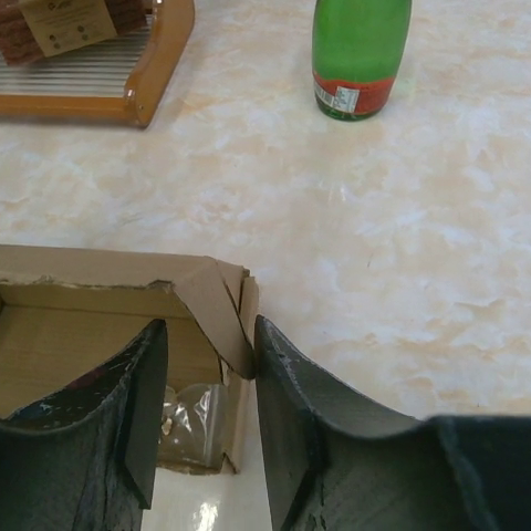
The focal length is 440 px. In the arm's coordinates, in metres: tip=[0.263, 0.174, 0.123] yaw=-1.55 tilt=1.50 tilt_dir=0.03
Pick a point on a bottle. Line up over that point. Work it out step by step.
Bottle: pixel (358, 33)
Where the gripper would land: (236, 403)
Error right in the image ≈ 0.097 m
Error up in the image ≈ 0.234 m
Image right, in the arm's axes = (cos(yaw), sin(yaw)) = (cos(-1.55), sin(-1.55)) = (0.021, -1.000)
Image up, in the arm's axes = (-sin(yaw), cos(yaw)) = (1.000, 0.021)
Move = error right × image right + error up × image up = 0.097 × (0.021, -1.000) + 0.234 × (1.000, 0.021) = (0.236, -0.092) m
New position = tip + move = (0.263, 0.174) + (0.236, -0.092) = (0.499, 0.082) m
Length of the move = √(0.236² + (-0.092)²) = 0.253 m
Already lined up (within 0.02 m)? 0.253 ≥ 0.02, so no
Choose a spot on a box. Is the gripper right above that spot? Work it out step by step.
Box: pixel (7, 321)
Where the gripper would land: (236, 403)
Error right in the image ≈ -0.157 m
Error up in the image ≈ 0.071 m
Image right, in the arm's axes = (cos(yaw), sin(yaw)) = (cos(-1.55), sin(-1.55)) = (0.021, -1.000)
Image up, in the arm's axes = (-sin(yaw), cos(yaw)) = (1.000, 0.021)
Move = error right × image right + error up × image up = -0.157 × (0.021, -1.000) + 0.071 × (1.000, 0.021) = (0.068, 0.158) m
New position = tip + move = (0.263, 0.174) + (0.068, 0.158) = (0.331, 0.332) m
Length of the move = √(0.068² + 0.158²) = 0.172 m
Lined up (within 0.02 m)? 0.172 ≥ 0.02, so no
